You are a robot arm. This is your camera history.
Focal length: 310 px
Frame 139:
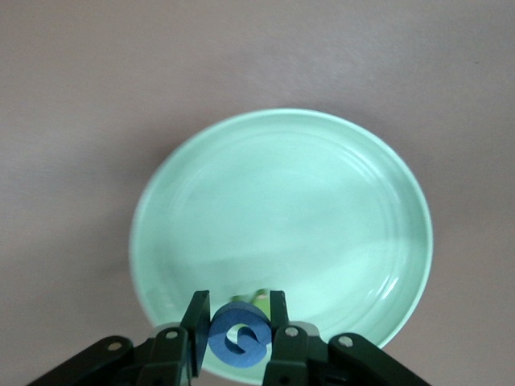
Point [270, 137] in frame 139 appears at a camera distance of 0.21 metres.
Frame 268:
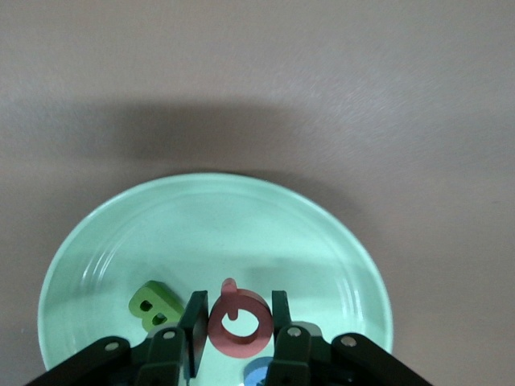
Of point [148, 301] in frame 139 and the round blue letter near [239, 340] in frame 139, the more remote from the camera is point [148, 301] in frame 139.
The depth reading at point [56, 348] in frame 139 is 0.25 metres.
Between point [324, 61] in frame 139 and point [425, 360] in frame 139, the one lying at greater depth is point [425, 360] in frame 139.
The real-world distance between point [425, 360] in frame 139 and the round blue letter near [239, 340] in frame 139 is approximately 0.20 metres.
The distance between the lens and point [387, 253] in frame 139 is 0.23 metres.
